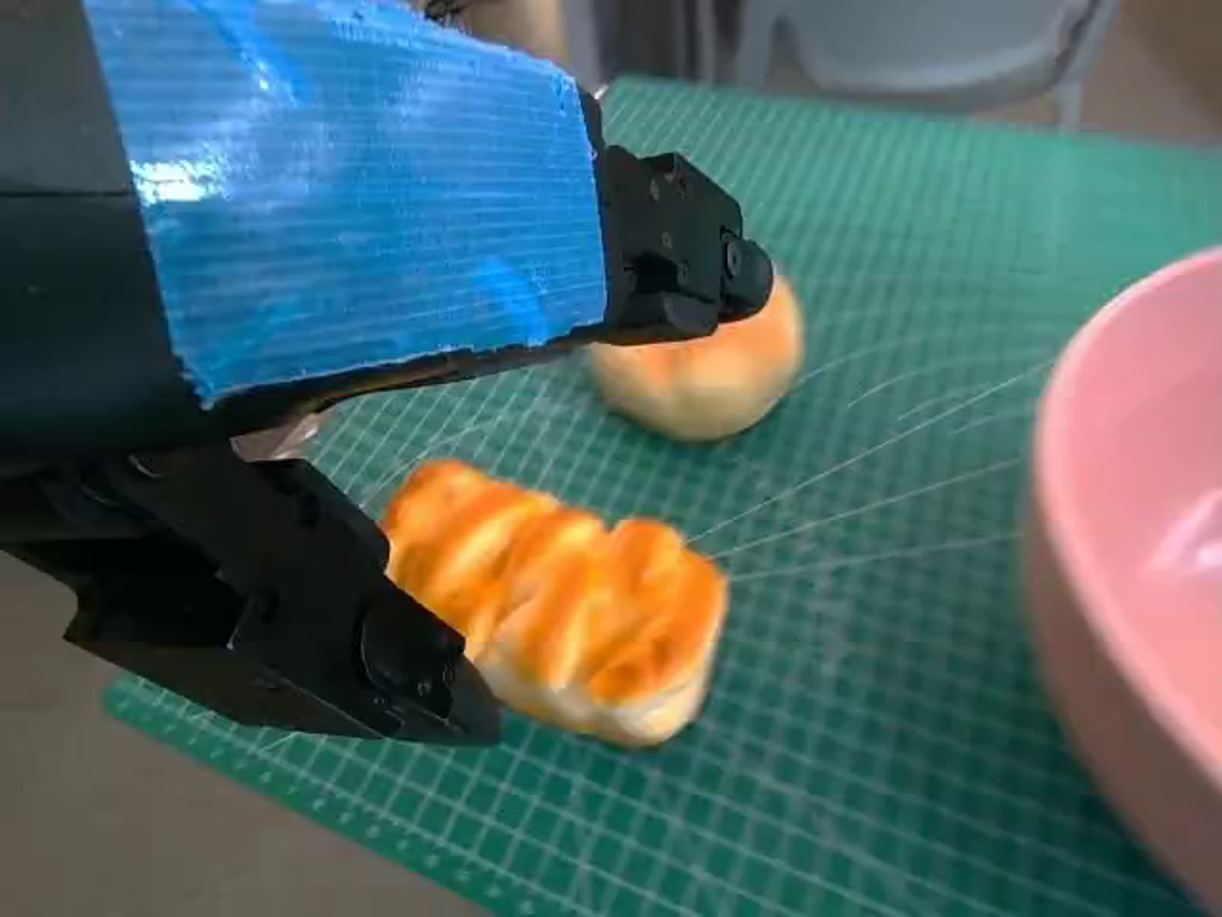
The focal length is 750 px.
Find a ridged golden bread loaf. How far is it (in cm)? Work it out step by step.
Location: (554, 616)
Edges: (512, 709), (574, 506)
Apparent span = sqrt((574 - 512)^2 + (709 - 506)^2) = 212 px
Actual span: about 5.7 cm
Distance = focal length * actual span / apparent span = 750 * 5.7 / 212 = 20.2 cm
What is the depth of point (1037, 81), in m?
0.893
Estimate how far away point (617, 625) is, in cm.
19.1
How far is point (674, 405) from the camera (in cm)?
26.3
